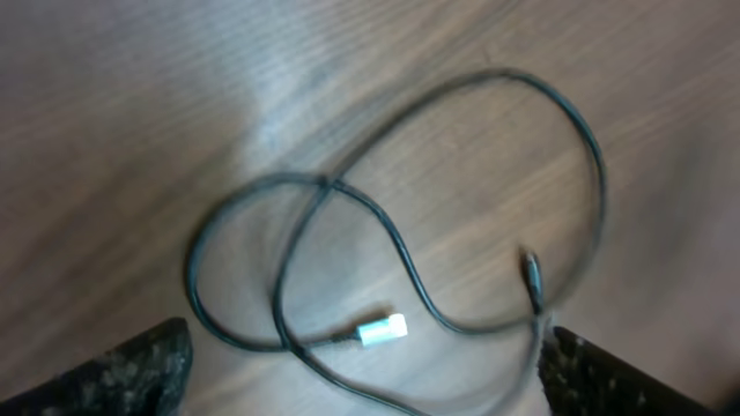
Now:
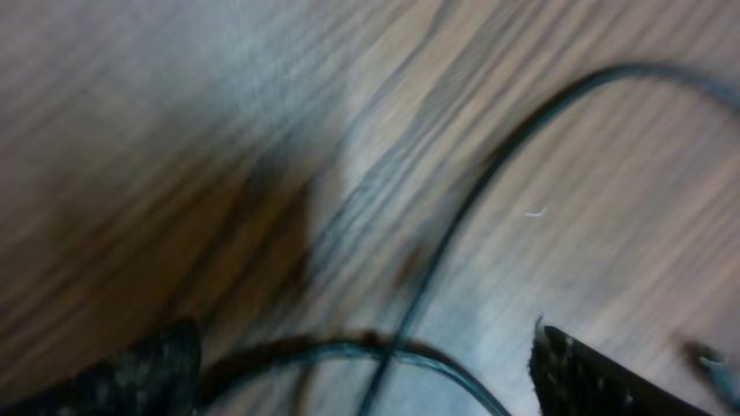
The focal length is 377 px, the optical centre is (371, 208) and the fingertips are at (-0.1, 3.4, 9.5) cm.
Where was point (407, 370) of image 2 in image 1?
[339, 207]
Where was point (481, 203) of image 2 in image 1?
[408, 123]
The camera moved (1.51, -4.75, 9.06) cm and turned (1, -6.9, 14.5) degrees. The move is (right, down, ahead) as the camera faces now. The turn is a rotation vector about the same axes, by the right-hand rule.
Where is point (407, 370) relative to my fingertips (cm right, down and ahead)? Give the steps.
Same point in image 1: (339, 207)
Lens distortion: small
Without the rotation = (339, 207) rotated by (-1, 6.9, -14.5) degrees = (386, 216)
Disparity in y = 216 − 370 = -154 px
Pixels from centre = 216 − 208 = 8 px
Depth = (focal length × move down − pixels from centre × move ahead) / disparity = (377 × (-4.75) − 8 × 9.06) / (-154) = (-1790.75 − 72.48) / (-154) = -1863.23 / (-154) = 12.1 cm
Right of the camera = (x − centre x) × depth / focal length = (407 − 371) × 12.1 / 377 = 1.2 cm
Down from the camera = (y − centre y) × depth / focal length = (370 − 208) × 12.1 / 377 = 5.2 cm
From the fingertips = (right, down, depth) − fingertips = (1.2, 5.2, 12.1) − (-0.1, 3.4, 9.5) = (1.3, 1.8, 2.6) cm
Would the fingertips close on that exact spot? no
